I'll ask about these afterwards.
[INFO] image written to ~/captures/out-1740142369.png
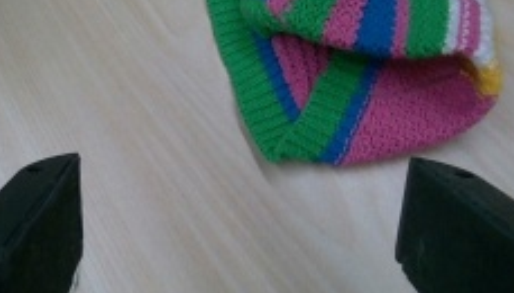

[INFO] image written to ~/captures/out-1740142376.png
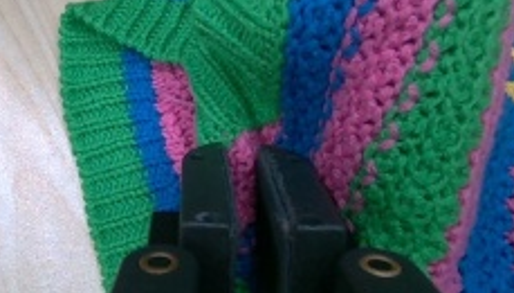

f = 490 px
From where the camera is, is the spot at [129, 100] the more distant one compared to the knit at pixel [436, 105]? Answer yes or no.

Yes.

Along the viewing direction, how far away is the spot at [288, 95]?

0.094 metres.

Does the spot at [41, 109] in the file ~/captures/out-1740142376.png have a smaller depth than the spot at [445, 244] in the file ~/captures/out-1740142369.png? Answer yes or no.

No.

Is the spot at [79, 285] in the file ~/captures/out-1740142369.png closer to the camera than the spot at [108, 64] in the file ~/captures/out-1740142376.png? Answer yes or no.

No.

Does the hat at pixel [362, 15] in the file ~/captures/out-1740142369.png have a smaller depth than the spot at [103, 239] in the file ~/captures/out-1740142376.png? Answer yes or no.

No.

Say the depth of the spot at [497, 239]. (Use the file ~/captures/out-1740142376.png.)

0.100 metres.

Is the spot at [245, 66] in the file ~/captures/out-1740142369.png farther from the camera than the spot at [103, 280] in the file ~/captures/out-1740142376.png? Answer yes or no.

Yes.

